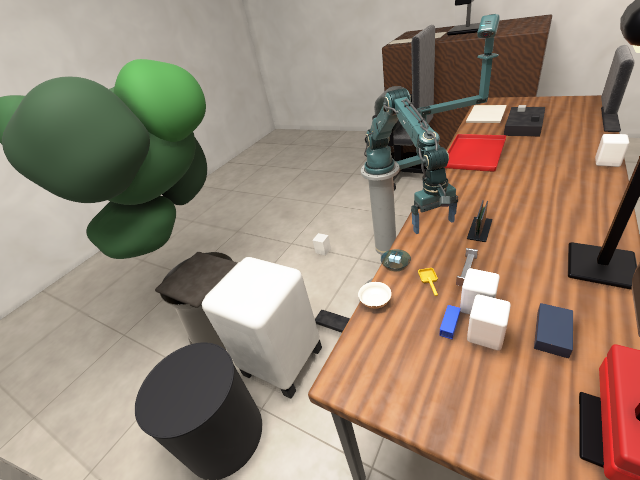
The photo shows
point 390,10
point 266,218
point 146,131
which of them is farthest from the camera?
point 390,10

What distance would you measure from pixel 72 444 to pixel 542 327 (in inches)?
87.26

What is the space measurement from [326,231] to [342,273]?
538 mm

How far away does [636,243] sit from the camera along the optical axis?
3.806 ft

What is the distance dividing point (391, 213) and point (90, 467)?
75.41 inches

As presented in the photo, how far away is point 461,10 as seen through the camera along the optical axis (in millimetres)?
3178

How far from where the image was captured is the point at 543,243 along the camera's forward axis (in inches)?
48.71

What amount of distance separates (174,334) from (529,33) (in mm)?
3256

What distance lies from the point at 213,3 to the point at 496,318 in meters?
4.42

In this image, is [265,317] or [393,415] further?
[265,317]

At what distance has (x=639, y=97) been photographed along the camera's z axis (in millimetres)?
2944

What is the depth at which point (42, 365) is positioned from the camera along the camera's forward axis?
222.5 centimetres

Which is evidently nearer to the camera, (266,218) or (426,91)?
(426,91)

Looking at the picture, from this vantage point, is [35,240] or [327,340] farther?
[35,240]

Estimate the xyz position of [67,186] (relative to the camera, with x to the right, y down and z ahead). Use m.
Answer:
(-0.891, -0.189, 1.203)

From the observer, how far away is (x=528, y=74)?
2.61m

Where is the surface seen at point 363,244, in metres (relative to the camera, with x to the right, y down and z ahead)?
(0.334, 0.034, 2.614)

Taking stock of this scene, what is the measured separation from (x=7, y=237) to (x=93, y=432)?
1800 mm

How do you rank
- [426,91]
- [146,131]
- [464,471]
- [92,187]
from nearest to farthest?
[464,471] → [92,187] → [146,131] → [426,91]

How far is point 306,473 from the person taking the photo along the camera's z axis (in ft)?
4.82

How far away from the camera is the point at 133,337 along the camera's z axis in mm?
2277

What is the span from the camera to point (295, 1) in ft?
12.65

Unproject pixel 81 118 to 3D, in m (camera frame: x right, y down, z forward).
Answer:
(-0.793, -0.404, 1.133)
